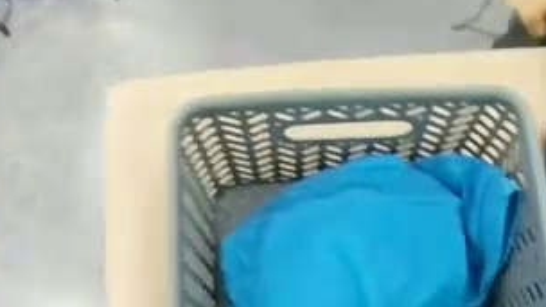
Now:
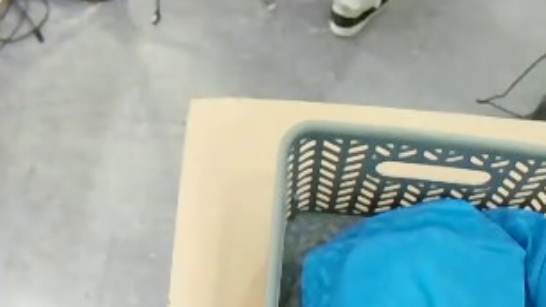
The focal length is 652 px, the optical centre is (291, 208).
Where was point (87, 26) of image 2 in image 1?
[50, 12]
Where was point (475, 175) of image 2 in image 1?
[393, 126]
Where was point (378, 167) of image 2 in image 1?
[286, 133]
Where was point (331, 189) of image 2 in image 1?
[248, 160]
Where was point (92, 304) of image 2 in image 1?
[92, 289]
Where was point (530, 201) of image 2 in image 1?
[465, 144]
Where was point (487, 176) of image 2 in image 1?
[408, 126]
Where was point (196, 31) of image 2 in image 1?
[159, 0]
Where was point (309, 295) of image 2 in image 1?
[231, 278]
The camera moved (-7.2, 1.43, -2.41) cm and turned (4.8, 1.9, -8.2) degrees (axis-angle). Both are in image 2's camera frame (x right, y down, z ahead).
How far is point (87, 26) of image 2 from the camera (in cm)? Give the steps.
Same point in image 1: (50, 12)
Lens distortion: too large to triangulate
Depth by eye ≈ 161.0 cm
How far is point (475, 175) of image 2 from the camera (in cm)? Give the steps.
Same point in image 1: (393, 126)
Lens distortion: small
Corrected for the turn = (393, 126) rotated by (-4.8, -1.9, 8.2) degrees = (377, 195)
Disparity in x = 377 - 475 = -98 px
Pixels from centre = 377 - 291 = 86 px
Depth = (focal length × move right - pixels from centre × move ahead) / disparity = (652 × (-7.2) - 86 × (-2.41)) / (-98) = (-4694.4 - (-207.26)) / (-98) = -4487.14 / (-98) = 45.8 cm
